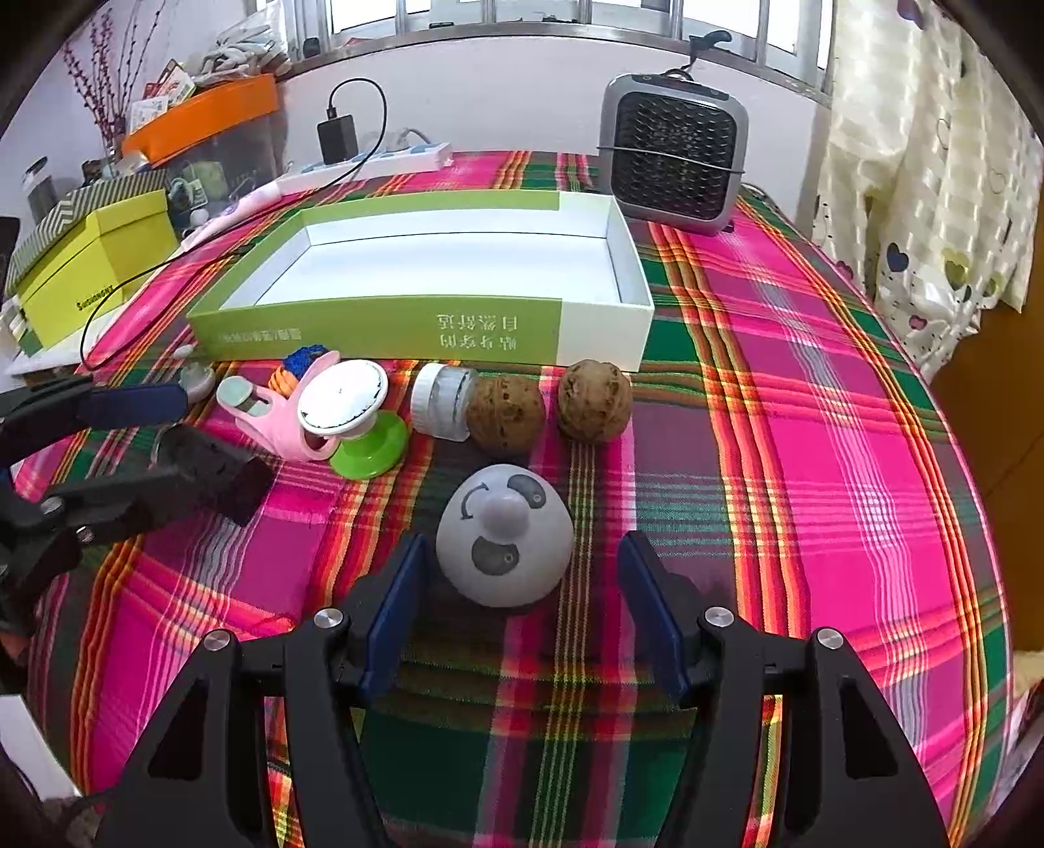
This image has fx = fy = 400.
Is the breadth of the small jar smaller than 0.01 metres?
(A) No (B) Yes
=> (A)
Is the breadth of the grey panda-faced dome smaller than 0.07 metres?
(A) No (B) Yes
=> (B)
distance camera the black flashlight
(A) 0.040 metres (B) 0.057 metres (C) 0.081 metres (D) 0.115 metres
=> (D)
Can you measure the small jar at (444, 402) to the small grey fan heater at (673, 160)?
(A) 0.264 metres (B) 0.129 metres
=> (A)
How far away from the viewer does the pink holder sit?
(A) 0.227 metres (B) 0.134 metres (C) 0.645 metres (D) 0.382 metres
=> (B)
